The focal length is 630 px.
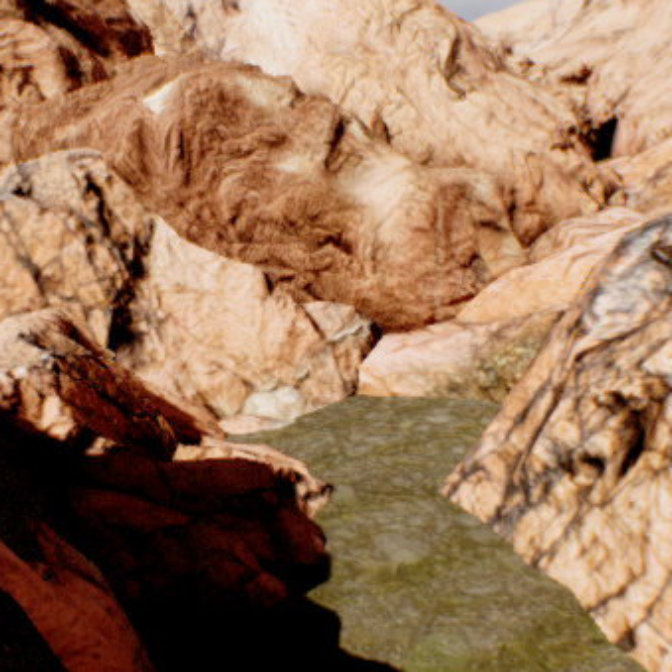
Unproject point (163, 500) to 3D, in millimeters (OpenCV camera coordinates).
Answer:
(-4271, 4049, 14965)

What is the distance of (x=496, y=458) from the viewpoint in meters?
15.9

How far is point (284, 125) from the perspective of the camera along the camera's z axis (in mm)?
27759

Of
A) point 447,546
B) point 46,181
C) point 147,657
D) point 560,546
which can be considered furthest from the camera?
point 46,181

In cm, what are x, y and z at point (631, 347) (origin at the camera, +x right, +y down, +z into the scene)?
(530, 25, 1285)

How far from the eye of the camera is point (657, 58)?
6316cm

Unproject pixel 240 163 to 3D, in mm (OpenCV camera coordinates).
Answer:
(-4205, -7349, 27060)

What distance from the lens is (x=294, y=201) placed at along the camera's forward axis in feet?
89.8

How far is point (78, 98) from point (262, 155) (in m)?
13.7

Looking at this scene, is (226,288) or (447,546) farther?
(226,288)

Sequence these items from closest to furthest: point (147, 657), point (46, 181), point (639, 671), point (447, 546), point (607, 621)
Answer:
point (147, 657) < point (639, 671) < point (607, 621) < point (447, 546) < point (46, 181)

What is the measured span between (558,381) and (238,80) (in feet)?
64.3

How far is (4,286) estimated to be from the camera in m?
24.7

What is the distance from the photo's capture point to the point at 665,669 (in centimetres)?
1061

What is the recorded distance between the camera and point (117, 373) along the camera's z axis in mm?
21740

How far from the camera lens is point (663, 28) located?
6801cm

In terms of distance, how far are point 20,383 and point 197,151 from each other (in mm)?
14901

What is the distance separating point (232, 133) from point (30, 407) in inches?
655

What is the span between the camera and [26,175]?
1030 inches

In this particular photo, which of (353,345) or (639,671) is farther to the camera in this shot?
(353,345)

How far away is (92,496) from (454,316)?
1970cm

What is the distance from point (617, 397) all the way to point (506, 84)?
2875 centimetres

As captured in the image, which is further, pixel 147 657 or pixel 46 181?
pixel 46 181
